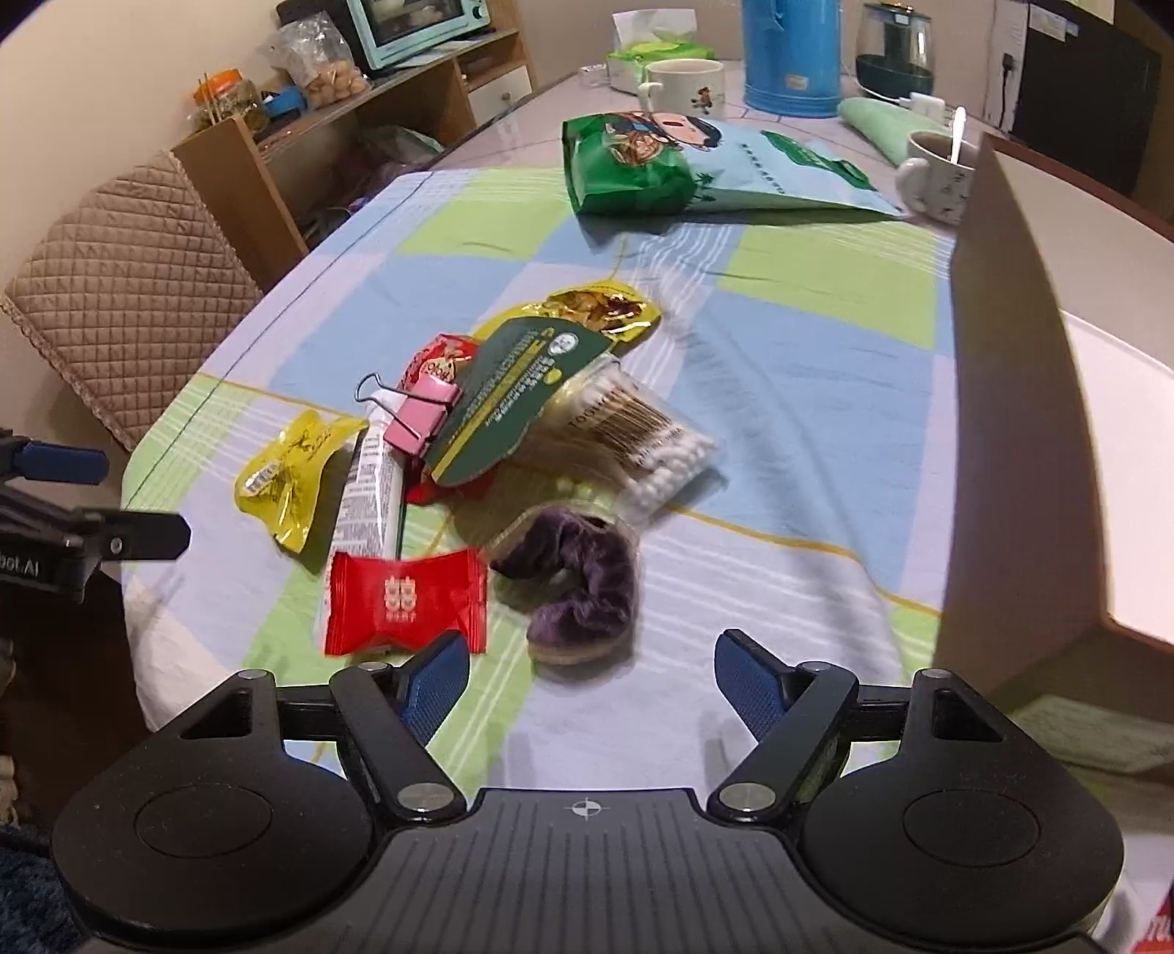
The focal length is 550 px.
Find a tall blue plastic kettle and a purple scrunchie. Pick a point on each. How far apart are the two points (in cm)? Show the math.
Tall blue plastic kettle: pixel (797, 74), depth ≈ 46.6 cm
Purple scrunchie: pixel (588, 548), depth ≈ 21.0 cm
Gap across the image ≈ 59.0 cm
Depth gap = 46.6 - 21.0 = 25.6 cm
Straight-line distance = √(gap across the image² + depth gap²) = √(59.0² + 25.6²) = 64.3 cm
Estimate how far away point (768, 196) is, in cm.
34.7
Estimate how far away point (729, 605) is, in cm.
22.0
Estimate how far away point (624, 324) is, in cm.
30.6
